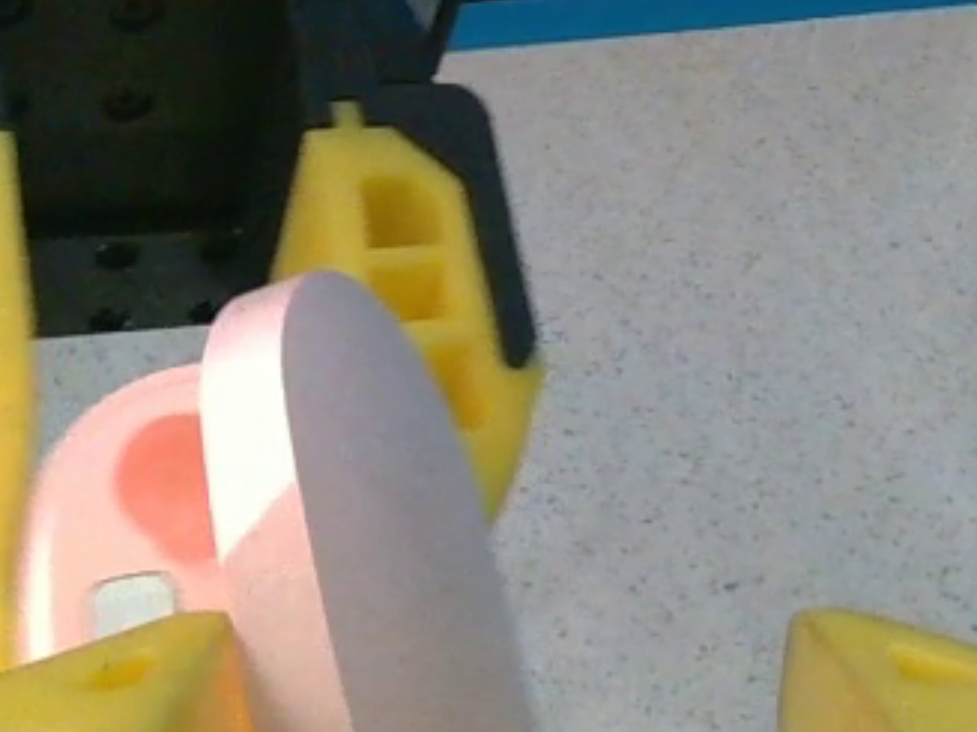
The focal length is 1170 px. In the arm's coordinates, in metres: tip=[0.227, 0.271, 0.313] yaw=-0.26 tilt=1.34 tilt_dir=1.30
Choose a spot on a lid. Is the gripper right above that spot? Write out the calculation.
Lid: at (389, 613)
Going straight down, the gripper lands at: (512, 720)
Offset right in the picture ≈ -0.010 m
Offset up in the picture ≈ 0.003 m
Picture right, in the arm's axes = (cos(yaw), sin(yaw)) = (cos(-0.26), sin(-0.26)) = (0.966, -0.257)
Picture up, in the arm's axes = (-sin(yaw), cos(yaw)) = (0.257, 0.966)
Move = offset right × picture right + offset up × picture up = -0.010 × (0.966, -0.257) + 0.003 × (0.257, 0.966) = (-0.009, 0.005) m
Target = tip + move = (0.227, 0.271) + (-0.009, 0.005) = (0.218, 0.276) m
Distance to move = √((-0.009)² + 0.005²) = 0.010 m
Lined up (within 0.02 m)? 0.010 < 0.02, so yes
